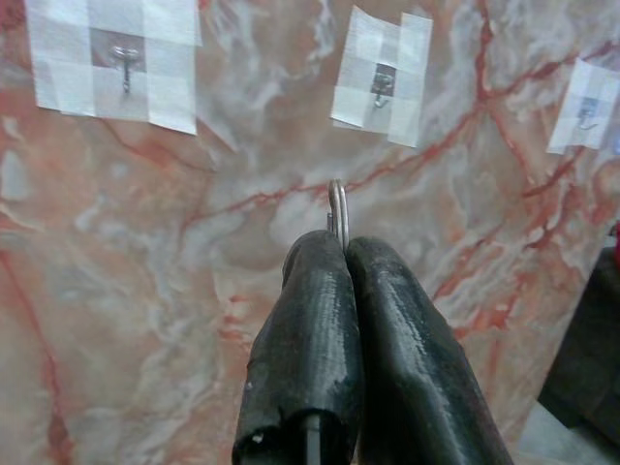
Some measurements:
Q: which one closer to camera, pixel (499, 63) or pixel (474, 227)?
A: It's pixel (499, 63).
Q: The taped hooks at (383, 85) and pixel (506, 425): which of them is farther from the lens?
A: I think pixel (506, 425).
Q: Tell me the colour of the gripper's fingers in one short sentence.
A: The gripper's fingers are black.
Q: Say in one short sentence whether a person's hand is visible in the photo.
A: No, there is no person's hand visible in the photo.
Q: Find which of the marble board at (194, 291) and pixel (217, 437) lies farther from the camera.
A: Farther: pixel (217, 437)
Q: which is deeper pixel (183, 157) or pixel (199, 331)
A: Pixel (199, 331).
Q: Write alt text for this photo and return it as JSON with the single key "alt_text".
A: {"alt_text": "A dark gripper holding a small metal object in front of a marble-patterned surface with small metal hooks attached by pale tape."}
